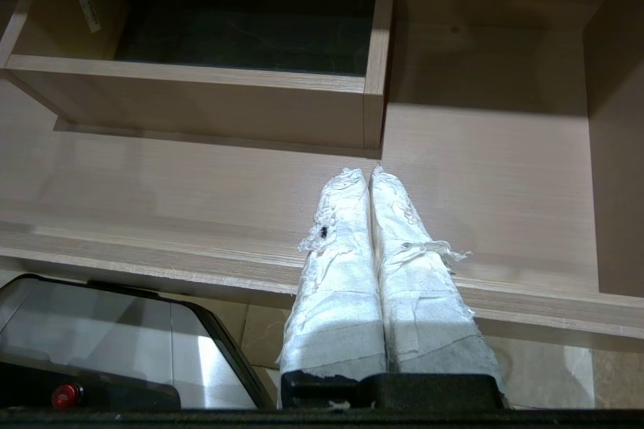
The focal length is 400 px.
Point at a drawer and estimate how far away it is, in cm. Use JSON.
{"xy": [240, 59], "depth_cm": 58.6}
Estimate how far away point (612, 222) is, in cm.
40.4
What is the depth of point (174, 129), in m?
0.509
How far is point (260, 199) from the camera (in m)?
0.481
